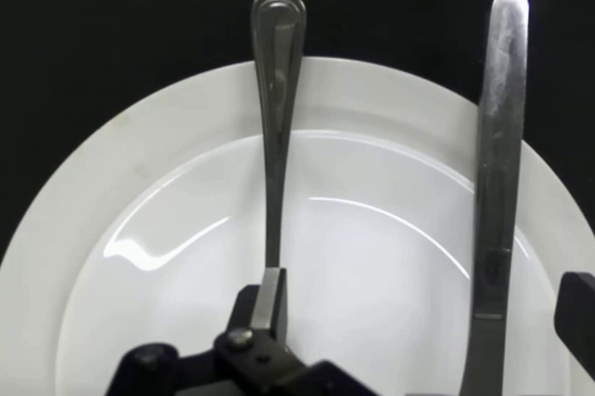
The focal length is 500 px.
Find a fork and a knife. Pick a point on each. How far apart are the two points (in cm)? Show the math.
Fork: pixel (277, 110), depth: about 18.1 cm
Knife: pixel (498, 190), depth: about 17.7 cm
Gap across the image: about 8.5 cm
Depth gap = 18.1 - 17.7 = 0.4 cm
Straight-line distance = sqrt(gap across the image^2 + depth gap^2) = sqrt(8.5^2 + 0.4^2) = 8.5 cm
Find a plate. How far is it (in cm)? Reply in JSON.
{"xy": [22, 328], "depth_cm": 18.9}
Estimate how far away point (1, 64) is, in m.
0.20
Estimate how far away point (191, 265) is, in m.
0.20
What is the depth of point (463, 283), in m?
0.20
